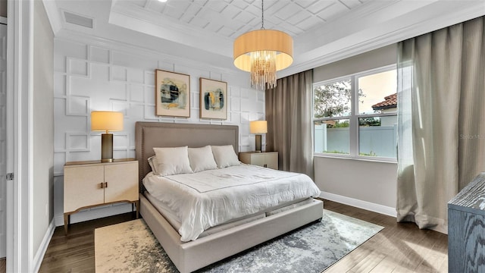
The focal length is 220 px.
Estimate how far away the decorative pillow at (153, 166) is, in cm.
327.0
